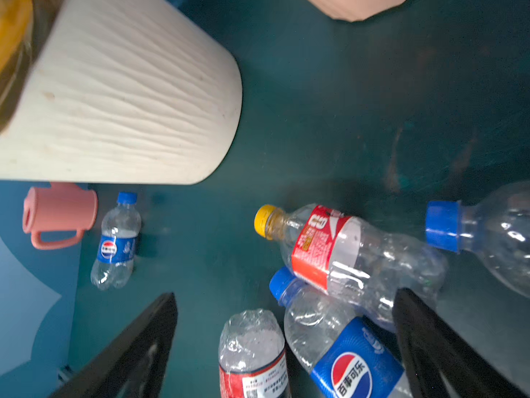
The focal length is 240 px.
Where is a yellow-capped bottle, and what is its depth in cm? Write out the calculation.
Pixel: (341, 251)
Edge pixels: (267, 206), (434, 302)
Apparent size = sqrt((434 - 267)^2 + (302 - 206)^2) = 193 px
Real size ≈ 14.9 cm
Depth = focal length * real size / apparent size = 240 * 14.9 / 193 = 18.5 cm
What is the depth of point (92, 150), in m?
0.23
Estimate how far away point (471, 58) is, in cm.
19.2
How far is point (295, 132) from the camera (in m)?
0.28
